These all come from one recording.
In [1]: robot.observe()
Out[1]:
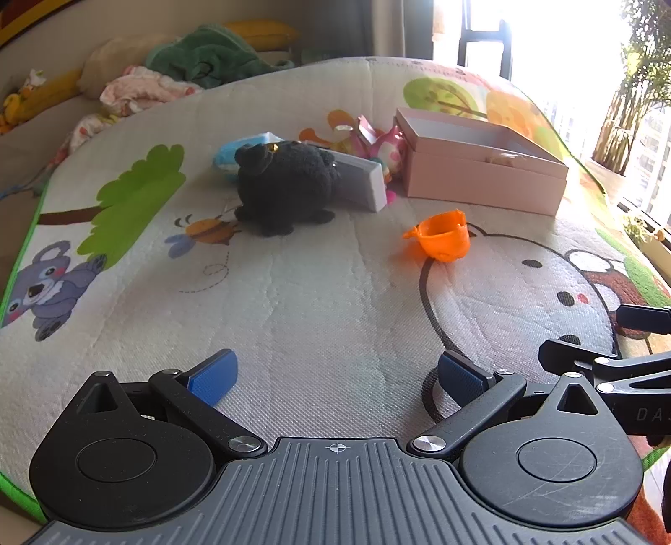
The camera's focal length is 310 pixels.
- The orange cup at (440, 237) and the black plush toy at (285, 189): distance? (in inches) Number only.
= 4.8
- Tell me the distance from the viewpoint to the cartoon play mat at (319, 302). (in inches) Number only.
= 7.8
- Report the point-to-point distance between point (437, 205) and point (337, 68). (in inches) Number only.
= 14.6
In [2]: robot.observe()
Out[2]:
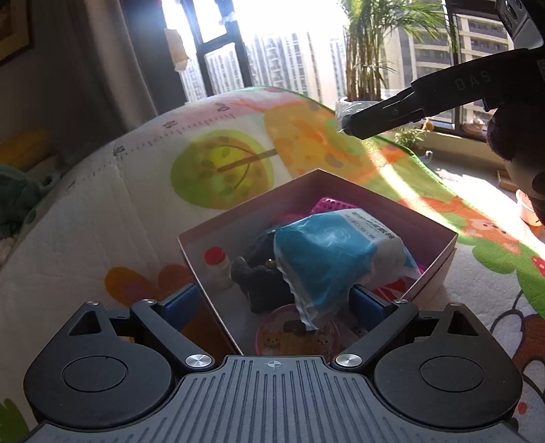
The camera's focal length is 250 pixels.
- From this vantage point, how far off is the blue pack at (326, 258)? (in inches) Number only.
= 5.7
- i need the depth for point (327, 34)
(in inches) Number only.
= 65.2
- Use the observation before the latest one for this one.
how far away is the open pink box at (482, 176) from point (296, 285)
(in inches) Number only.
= 9.2
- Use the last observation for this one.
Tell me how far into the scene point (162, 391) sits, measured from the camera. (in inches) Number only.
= 1.8
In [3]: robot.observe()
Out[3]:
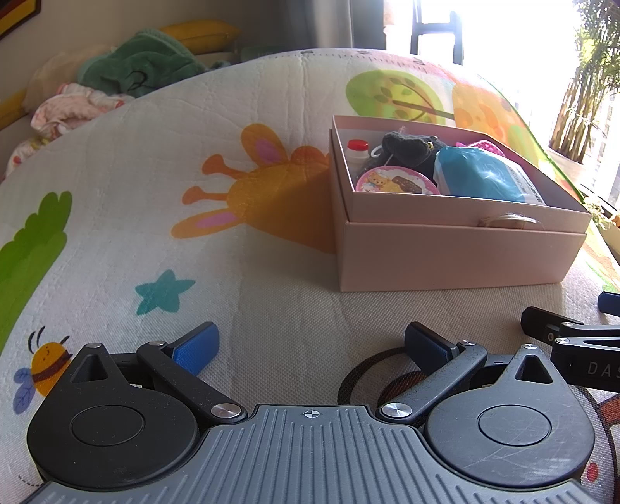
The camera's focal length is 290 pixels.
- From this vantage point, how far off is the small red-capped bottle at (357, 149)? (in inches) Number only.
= 11.1
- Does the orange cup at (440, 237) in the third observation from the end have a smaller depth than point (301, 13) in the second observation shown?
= Yes
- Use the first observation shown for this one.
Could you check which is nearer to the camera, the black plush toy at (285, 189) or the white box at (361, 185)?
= black plush toy
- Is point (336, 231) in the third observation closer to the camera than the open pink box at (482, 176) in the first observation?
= Yes
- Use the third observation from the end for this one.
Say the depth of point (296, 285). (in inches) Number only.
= 8.3
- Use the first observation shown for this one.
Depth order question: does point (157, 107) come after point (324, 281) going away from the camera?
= Yes
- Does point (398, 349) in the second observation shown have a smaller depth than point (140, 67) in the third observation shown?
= Yes
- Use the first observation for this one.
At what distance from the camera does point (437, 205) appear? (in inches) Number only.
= 12.4
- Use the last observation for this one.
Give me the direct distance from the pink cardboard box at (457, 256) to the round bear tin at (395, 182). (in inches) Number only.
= 2.4
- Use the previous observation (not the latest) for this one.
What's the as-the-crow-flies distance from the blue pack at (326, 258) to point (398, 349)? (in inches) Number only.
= 3.3
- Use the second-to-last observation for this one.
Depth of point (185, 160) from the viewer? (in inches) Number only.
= 13.5
